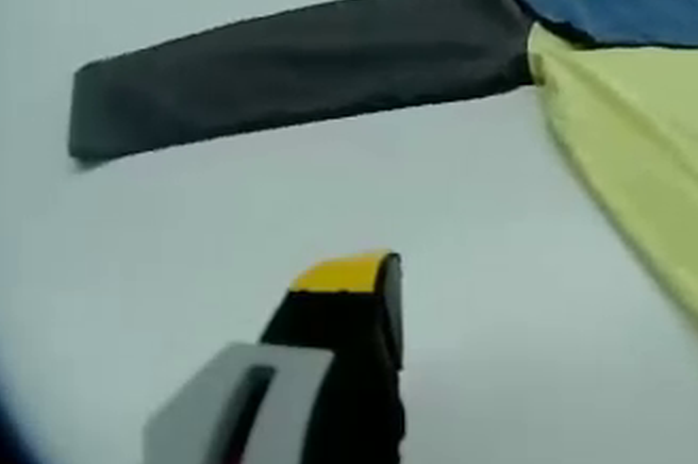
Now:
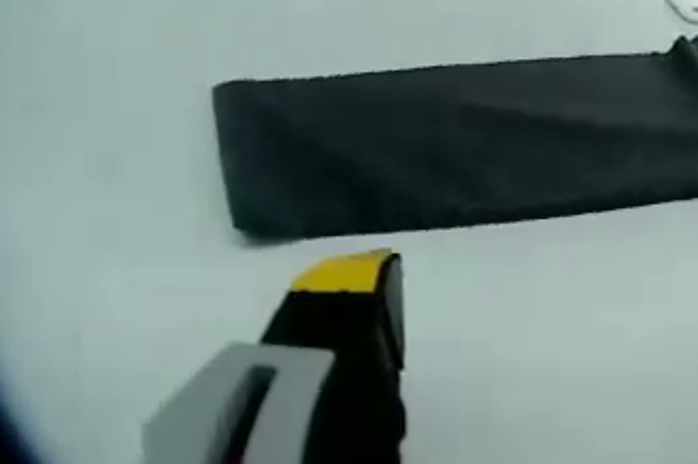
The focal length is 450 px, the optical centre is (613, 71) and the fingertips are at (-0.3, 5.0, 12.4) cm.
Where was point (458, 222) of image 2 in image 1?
[221, 135]
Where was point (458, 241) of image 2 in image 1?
[216, 150]
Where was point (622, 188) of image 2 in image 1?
[367, 97]
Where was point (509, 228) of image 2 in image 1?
[261, 138]
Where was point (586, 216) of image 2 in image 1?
[329, 123]
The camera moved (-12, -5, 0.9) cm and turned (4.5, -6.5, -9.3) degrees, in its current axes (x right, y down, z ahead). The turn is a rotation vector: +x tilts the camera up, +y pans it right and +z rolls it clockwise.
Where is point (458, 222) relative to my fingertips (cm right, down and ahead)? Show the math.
In image 1: (221, 135)
Lens distortion: too large to triangulate
Estimated depth ≈ 17.4 cm
Right of the camera ≈ -6.5 cm
Down from the camera ≈ 6.4 cm
Offset = (right, down, depth) − fingertips = (-6.5, 6.4, 17.4) − (-0.3, 5.0, 12.4) = (-6.2, 1.4, 5.0) cm
Between the fingers? no
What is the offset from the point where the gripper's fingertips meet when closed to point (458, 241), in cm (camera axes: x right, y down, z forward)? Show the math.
In image 1: (216, 150)
Lens distortion: too large to triangulate
Estimated depth ≈ 16.5 cm
Right of the camera ≈ -6.3 cm
Down from the camera ≈ 6.9 cm
Offset = (right, down, depth) − fingertips = (-6.3, 6.9, 16.5) − (-0.3, 5.0, 12.4) = (-6.0, 1.9, 4.1) cm
Between the fingers? no
